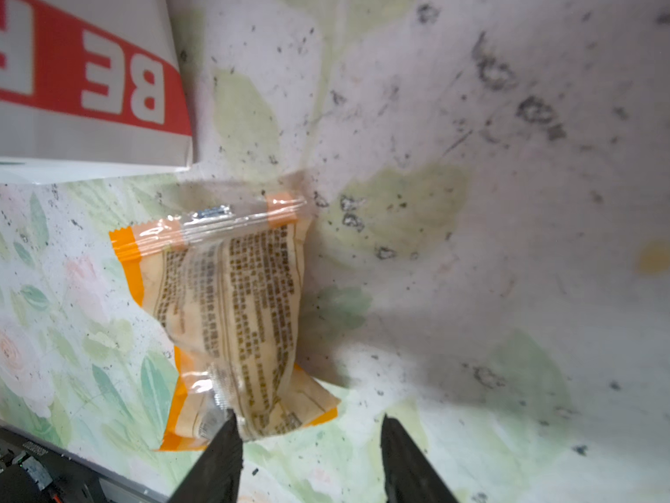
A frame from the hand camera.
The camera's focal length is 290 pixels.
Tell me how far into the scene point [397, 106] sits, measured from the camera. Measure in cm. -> 9.1 cm
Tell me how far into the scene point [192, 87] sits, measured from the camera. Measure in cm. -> 11.2 cm
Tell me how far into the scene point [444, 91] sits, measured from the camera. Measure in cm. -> 8.6 cm
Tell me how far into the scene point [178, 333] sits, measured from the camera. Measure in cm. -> 9.3 cm
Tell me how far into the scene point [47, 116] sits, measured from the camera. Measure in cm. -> 6.7 cm
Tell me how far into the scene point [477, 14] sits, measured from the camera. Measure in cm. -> 8.0 cm
